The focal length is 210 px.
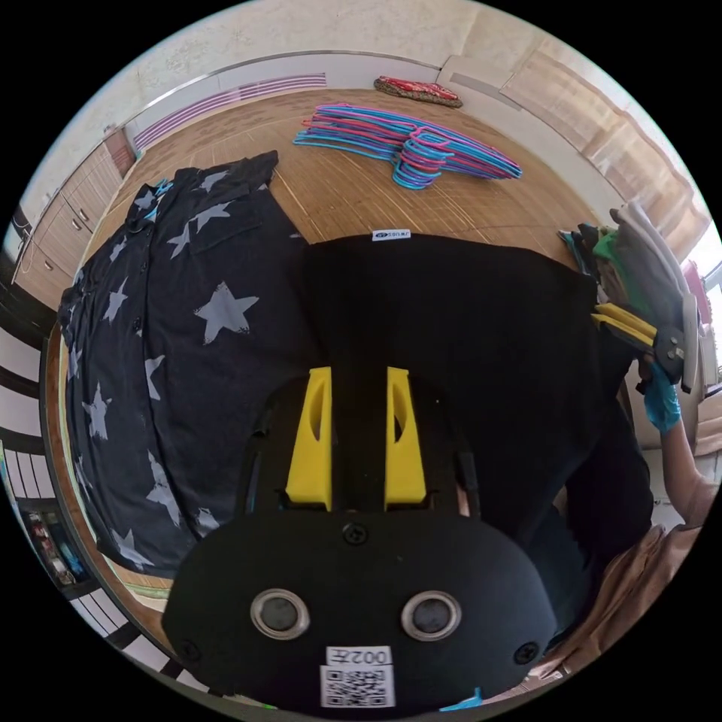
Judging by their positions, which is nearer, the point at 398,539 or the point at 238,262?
the point at 398,539

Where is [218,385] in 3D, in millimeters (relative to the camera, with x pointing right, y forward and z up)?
(-148, 185, -18)

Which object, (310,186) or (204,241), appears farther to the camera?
(310,186)

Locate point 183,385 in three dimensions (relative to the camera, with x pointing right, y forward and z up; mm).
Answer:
(-194, 177, -19)

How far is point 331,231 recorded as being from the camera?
0.821ft

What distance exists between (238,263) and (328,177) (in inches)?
9.49

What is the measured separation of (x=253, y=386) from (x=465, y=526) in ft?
0.66

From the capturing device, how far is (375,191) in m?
0.29

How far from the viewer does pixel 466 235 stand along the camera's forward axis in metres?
0.28

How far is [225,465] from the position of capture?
0.17m

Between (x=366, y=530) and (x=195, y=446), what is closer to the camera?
(x=366, y=530)

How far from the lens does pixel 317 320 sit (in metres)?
0.21

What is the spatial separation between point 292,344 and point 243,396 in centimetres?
7.1

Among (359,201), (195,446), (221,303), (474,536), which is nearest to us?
(474,536)

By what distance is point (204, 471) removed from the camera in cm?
15.9

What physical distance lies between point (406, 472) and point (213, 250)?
1.088 ft

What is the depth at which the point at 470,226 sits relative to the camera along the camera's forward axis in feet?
0.95

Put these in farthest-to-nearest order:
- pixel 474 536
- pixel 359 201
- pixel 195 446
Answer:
1. pixel 359 201
2. pixel 195 446
3. pixel 474 536

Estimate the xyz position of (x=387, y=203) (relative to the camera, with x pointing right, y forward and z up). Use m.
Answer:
(0.035, 0.279, 0.260)

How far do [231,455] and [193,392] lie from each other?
3.04 inches

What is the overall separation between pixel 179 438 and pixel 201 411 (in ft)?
0.14

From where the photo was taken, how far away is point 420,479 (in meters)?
0.07

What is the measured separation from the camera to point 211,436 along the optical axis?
0.17m
